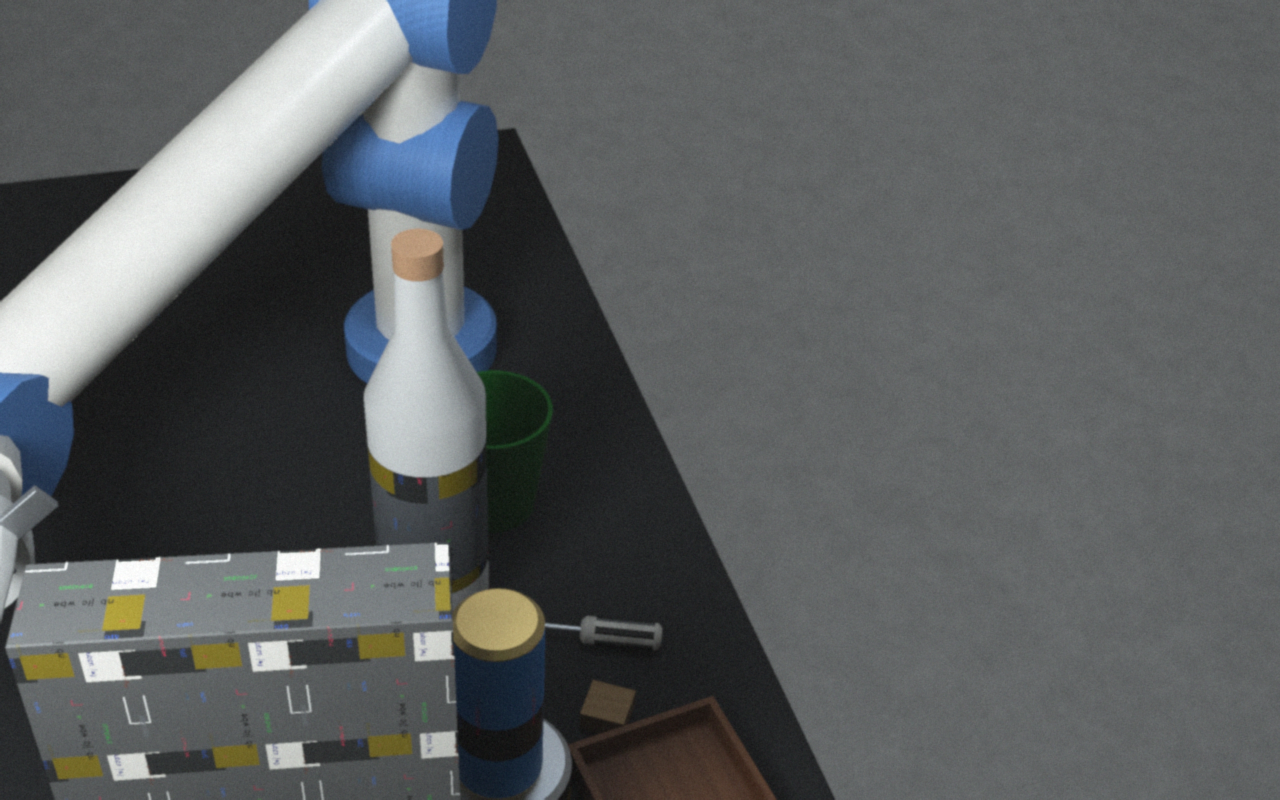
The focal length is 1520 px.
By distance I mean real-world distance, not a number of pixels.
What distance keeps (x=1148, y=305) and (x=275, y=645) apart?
237.2 cm

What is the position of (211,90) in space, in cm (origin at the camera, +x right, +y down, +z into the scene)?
(-90.2, -65.1, 319.4)

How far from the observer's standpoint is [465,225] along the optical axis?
1.164 metres

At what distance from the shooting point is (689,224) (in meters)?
2.896

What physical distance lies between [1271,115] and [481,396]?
9.494 ft

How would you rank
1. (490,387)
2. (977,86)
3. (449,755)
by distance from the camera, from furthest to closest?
(977,86)
(490,387)
(449,755)

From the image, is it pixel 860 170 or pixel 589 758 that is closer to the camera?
pixel 589 758

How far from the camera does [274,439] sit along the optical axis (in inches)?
47.05

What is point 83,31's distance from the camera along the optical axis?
336.5cm

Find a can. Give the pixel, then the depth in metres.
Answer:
[499, 692], 0.840 metres

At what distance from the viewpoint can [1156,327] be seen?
271.9cm

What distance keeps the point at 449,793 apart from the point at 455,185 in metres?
0.504

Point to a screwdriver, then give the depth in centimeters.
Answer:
[617, 632], 103.6 centimeters

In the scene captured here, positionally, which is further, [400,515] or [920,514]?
[920,514]

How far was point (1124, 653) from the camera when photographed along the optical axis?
2.120 meters

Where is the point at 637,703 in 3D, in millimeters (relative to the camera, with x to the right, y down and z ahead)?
(-2, 203, 1013)

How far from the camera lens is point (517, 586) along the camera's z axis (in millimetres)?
1089

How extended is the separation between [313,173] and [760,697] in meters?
0.753

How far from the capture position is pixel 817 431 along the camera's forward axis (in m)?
2.451
